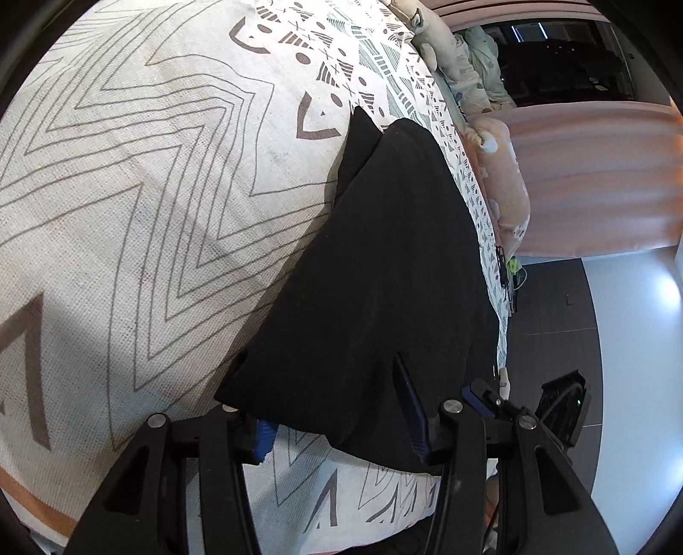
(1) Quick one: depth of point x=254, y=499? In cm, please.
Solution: 8.4 centimetres or so.
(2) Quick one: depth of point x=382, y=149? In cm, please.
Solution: 18.4 centimetres or so.
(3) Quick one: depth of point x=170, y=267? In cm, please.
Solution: 7.4 centimetres or so.
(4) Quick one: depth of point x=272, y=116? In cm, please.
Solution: 11.5 centimetres or so.
